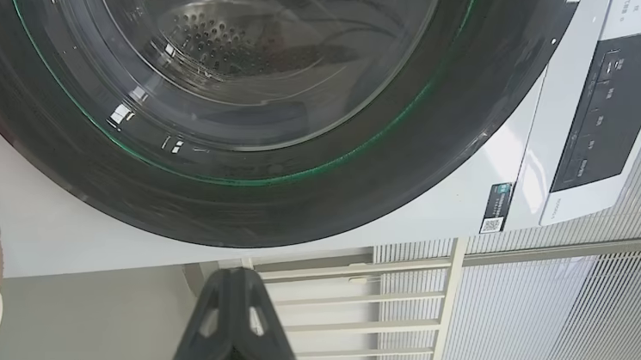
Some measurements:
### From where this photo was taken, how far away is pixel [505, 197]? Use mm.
515 mm

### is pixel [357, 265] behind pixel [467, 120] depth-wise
yes

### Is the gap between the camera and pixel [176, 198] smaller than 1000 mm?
yes

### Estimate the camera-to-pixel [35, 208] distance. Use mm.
451 mm

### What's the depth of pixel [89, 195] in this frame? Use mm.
392 mm

